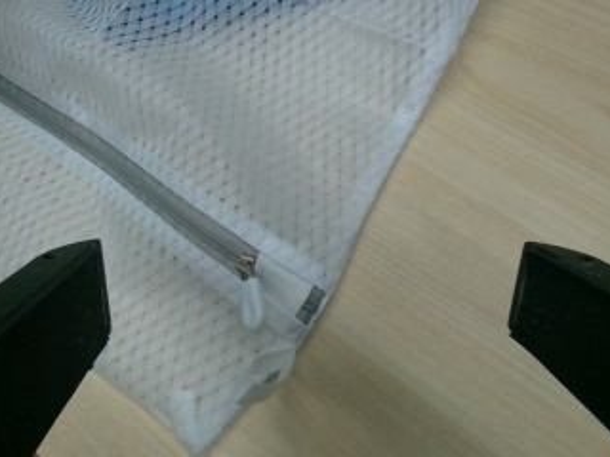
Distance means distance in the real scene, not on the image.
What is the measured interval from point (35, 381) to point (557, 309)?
0.307 ft

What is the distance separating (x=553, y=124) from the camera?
19.7 centimetres

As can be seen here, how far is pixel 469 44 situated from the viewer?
0.212 meters

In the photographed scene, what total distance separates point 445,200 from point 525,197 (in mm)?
34

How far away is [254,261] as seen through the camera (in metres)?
0.177

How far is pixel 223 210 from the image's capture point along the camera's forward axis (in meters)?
0.186

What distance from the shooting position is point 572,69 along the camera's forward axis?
0.674 feet

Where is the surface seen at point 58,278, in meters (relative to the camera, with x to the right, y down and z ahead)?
(-0.043, 0.009, 0.069)

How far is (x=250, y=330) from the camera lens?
168 mm

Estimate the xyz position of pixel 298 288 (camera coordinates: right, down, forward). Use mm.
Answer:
(-3, 25, 174)

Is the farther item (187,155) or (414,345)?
(187,155)

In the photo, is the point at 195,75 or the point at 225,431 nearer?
the point at 225,431

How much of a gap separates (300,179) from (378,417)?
0.104 m

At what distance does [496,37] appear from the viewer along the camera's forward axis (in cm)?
21.3

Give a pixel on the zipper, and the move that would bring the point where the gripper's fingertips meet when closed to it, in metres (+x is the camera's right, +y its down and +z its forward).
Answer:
(96, 151), offset (-0.103, -0.045, 0.083)

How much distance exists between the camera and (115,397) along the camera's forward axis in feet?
0.529

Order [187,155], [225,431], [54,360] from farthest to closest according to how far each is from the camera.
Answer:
[187,155]
[225,431]
[54,360]

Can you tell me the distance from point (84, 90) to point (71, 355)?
0.176m
